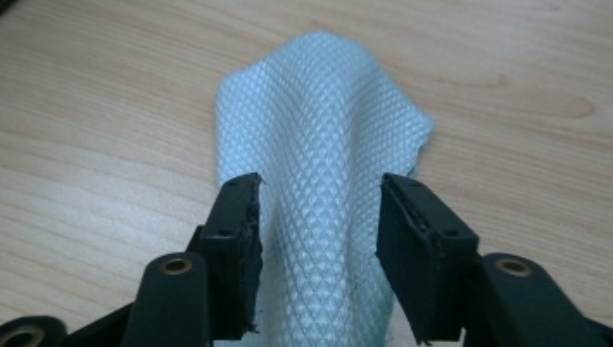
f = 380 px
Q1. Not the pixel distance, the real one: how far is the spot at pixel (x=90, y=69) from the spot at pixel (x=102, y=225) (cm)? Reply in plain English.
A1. A straight line from the spot at pixel (x=90, y=69) to the spot at pixel (x=102, y=225) would be 7.5 centimetres long.

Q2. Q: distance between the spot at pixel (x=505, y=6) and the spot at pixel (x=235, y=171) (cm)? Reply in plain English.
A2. In the real scene, the spot at pixel (x=505, y=6) and the spot at pixel (x=235, y=171) are separated by 17.5 centimetres, point to point.

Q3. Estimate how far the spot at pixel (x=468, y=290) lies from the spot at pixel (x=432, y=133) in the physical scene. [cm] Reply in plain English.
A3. The estimated distance from the spot at pixel (x=468, y=290) to the spot at pixel (x=432, y=133) is 10.9 centimetres.

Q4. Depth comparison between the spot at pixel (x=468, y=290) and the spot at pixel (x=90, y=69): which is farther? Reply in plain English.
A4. Depth comparison of the spot at pixel (x=468, y=290) and the spot at pixel (x=90, y=69): the farther is the spot at pixel (x=90, y=69).

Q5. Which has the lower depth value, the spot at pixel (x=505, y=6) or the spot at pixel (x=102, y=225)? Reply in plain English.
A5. Between the spot at pixel (x=505, y=6) and the spot at pixel (x=102, y=225), the one more in the foreground is the spot at pixel (x=102, y=225).

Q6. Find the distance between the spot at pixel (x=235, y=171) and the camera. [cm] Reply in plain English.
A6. From the viewpoint of this photo, the spot at pixel (x=235, y=171) is 13.9 centimetres away.

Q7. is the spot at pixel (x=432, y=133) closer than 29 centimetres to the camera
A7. Yes.

